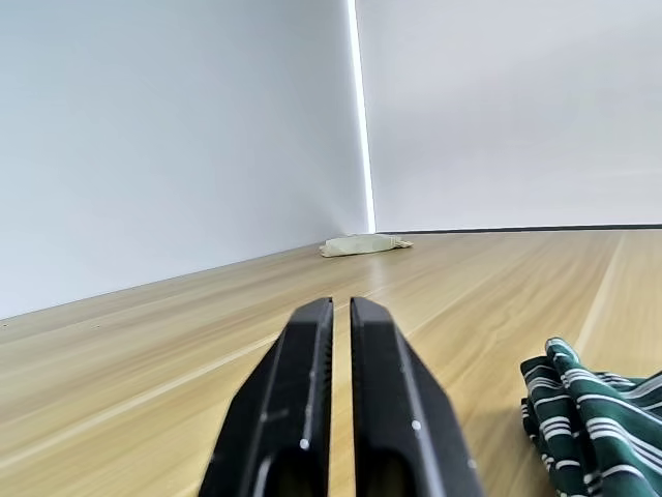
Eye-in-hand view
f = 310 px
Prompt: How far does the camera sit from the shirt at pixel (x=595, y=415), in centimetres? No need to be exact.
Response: About 13cm from the camera.

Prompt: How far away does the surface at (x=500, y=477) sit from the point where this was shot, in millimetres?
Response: The camera is 152mm from the surface at (x=500, y=477).

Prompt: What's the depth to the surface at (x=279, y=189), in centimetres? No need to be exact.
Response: 82cm from the camera.

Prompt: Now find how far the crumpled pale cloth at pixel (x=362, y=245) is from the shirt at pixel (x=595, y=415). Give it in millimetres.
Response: It comes to 640mm.

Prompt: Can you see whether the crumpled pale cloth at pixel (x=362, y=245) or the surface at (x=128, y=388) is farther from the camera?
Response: The crumpled pale cloth at pixel (x=362, y=245) lies farther out.

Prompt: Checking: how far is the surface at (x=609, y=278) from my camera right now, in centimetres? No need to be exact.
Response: I'd estimate 40cm.

